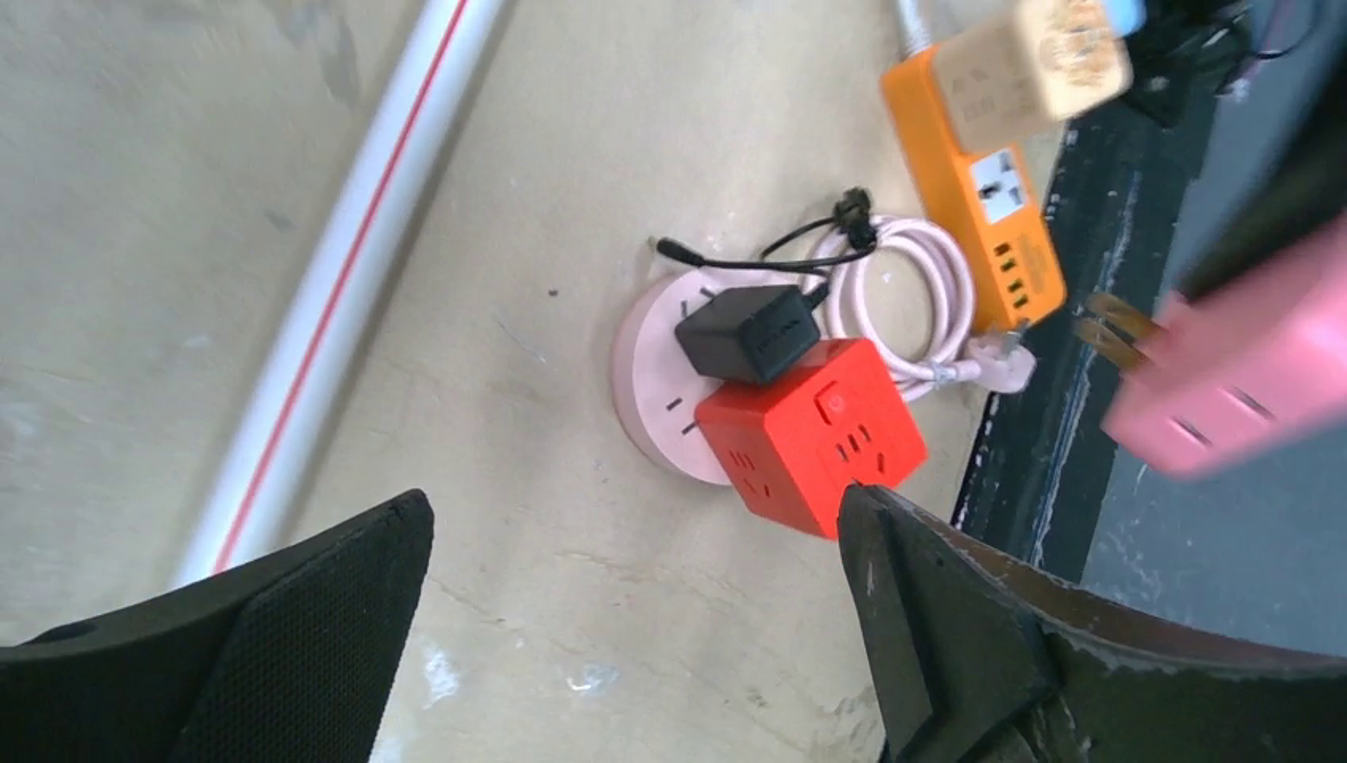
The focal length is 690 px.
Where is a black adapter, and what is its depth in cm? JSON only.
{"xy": [750, 333], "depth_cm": 25.1}
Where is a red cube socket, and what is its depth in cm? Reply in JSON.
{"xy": [815, 433], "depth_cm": 25.3}
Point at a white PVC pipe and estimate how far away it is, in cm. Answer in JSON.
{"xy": [274, 445], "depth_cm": 23.8}
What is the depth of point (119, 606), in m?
0.24
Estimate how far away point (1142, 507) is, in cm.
45.7
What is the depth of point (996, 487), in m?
0.41
